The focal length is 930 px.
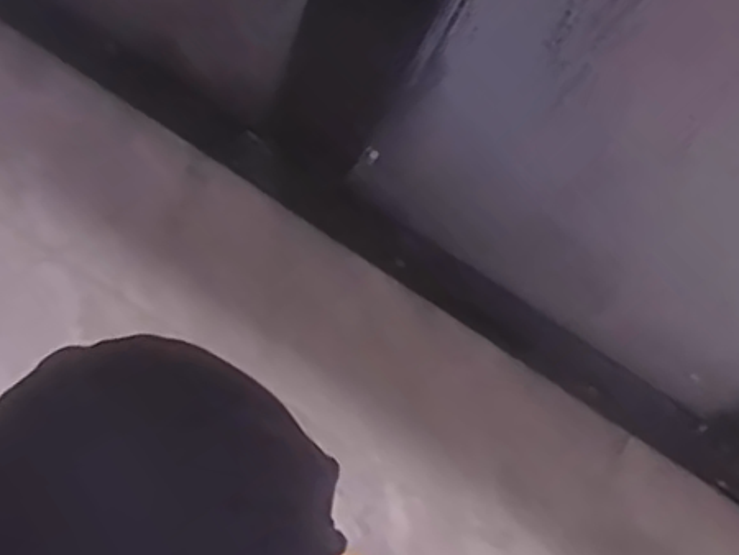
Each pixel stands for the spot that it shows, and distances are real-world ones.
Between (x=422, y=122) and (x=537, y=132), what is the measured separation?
0.251 feet

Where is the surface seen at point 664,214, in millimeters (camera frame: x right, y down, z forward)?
(153, -34, 514)

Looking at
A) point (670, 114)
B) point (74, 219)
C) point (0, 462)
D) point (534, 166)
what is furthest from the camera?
point (74, 219)

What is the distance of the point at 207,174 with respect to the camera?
702 mm

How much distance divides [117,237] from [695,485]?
1.530 ft

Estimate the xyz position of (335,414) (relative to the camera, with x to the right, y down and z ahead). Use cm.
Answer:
(-2.6, 10.1, 69.9)

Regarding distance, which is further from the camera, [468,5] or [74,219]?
[74,219]

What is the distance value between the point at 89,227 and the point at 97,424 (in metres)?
0.308

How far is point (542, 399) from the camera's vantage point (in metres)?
0.722

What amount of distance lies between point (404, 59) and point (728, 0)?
0.579ft

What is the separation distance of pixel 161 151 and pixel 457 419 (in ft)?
0.976

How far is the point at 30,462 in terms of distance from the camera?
15.44 inches

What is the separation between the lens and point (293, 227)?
0.713 metres

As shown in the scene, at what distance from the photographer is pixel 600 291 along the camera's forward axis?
598mm

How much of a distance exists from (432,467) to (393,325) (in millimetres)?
106

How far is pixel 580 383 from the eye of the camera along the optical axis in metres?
0.701

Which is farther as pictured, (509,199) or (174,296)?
(174,296)

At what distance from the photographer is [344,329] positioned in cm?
70.5

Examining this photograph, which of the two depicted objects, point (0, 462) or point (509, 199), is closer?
point (0, 462)

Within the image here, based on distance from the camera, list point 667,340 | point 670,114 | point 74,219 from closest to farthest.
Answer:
point 670,114
point 667,340
point 74,219

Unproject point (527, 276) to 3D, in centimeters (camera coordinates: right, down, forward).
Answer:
(10.2, -0.1, 63.2)

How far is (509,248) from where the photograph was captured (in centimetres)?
61.8

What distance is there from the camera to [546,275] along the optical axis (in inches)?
24.28
